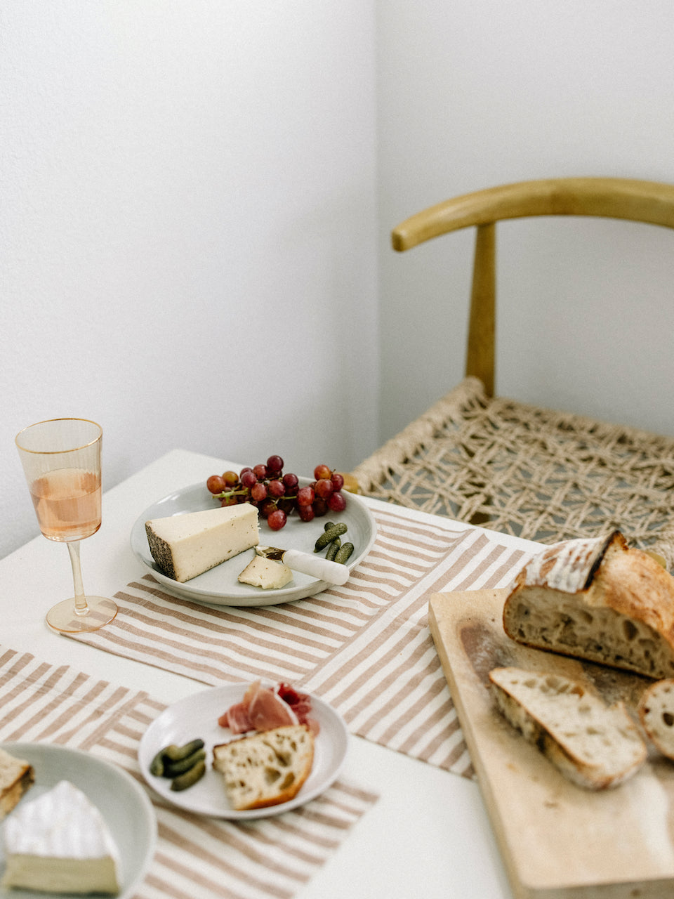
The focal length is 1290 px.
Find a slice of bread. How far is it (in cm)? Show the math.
Position in the image: (570, 726)
Edges: (491, 673), (636, 770)
Size in pixels = √((636 - 491)² + (770 - 673)²) = 174 px
Real size ≈ 13.4 cm
Distance from the camera = focal length × real size / size in pixels = 1290 × 13.4 / 174 = 99.3 cm
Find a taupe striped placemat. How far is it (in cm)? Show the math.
Position in the image: (335, 636)
Edges: (83, 640), (511, 579)
Size in pixels = √((511 - 83)² + (640 - 579)²) = 432 px
Real size ≈ 38.8 cm
Distance from the camera = focal length × real size / size in pixels = 1290 × 38.8 / 432 = 115.9 cm
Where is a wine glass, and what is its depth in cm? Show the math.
Position in the image: (67, 504)
Edges: (57, 418), (83, 632)
Size in pixels = √((83 - 57)² + (632 - 418)²) = 216 px
Real size ≈ 19.1 cm
Distance from the camera = focal length × real size / size in pixels = 1290 × 19.1 / 216 = 114.1 cm
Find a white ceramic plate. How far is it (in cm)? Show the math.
Position in the image: (232, 568)
Edges: (137, 555), (374, 541)
Size in pixels = √((374 - 137)² + (555 - 541)²) = 237 px
Real size ≈ 23.5 cm
Distance from the camera = focal length × real size / size in pixels = 1290 × 23.5 / 237 = 127.9 cm
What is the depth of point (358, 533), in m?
1.300
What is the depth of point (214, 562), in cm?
124.2
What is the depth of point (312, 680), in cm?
109.4
